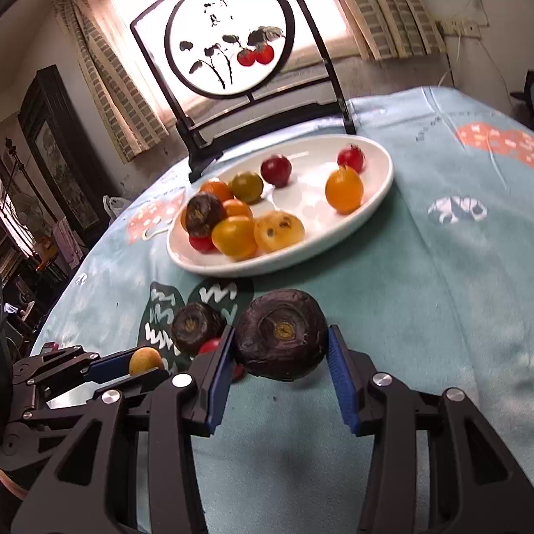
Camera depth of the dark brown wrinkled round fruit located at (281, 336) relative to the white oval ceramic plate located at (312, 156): closer.
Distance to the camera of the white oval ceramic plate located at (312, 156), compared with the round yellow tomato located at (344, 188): farther.
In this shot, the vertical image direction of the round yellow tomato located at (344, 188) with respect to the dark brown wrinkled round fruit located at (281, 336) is up.
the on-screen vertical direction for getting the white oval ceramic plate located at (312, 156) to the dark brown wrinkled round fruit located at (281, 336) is down
